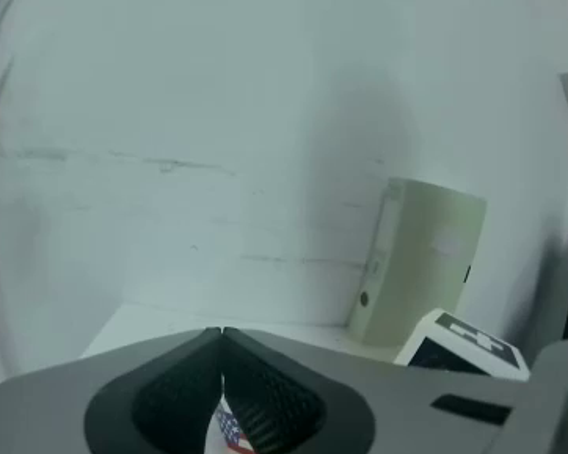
What's the straight distance from the point at (129, 270) over to the point at (32, 126) (centimeters)?
approx. 36.4 centimeters

i need the depth for the point at (287, 168)
(Unit: centimeters)
approx. 41.1 centimeters

The point at (80, 120) closer than 10 centimeters to the lens? Reply YES or NO.
NO

Where along the depth axis is the point at (32, 126), counting from the camera (centimeters)?
approx. 27.1 centimeters

Please tell me the depth of the point at (101, 129) as seen from the camera. (Unit: centimeters)
approx. 31.6 centimeters

In three-dimensional space, how far apart are the point at (80, 120) and the point at (101, 129) (centimeters)?
approx. 5.0 centimeters

Please report the distance between the lens and the point at (102, 333). (Unit: centimeters)
approx. 29.6 centimeters

